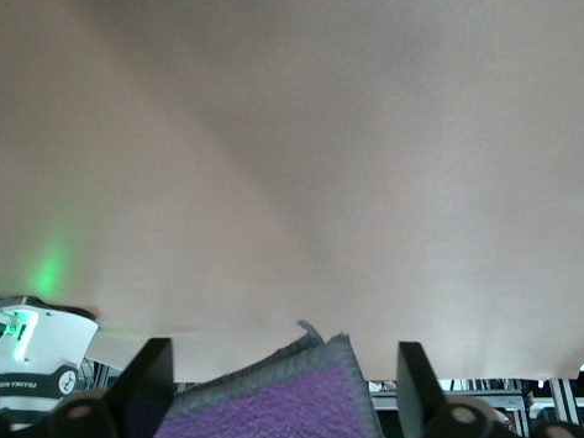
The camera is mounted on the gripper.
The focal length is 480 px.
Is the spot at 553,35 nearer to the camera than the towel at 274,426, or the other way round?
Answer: the towel at 274,426
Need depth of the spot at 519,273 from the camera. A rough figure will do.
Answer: 62 centimetres
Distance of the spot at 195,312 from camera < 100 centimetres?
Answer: yes
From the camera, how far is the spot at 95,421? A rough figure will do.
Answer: 11 centimetres
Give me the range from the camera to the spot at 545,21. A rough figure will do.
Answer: 28 centimetres
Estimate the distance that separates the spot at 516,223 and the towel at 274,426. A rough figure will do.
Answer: 44 centimetres
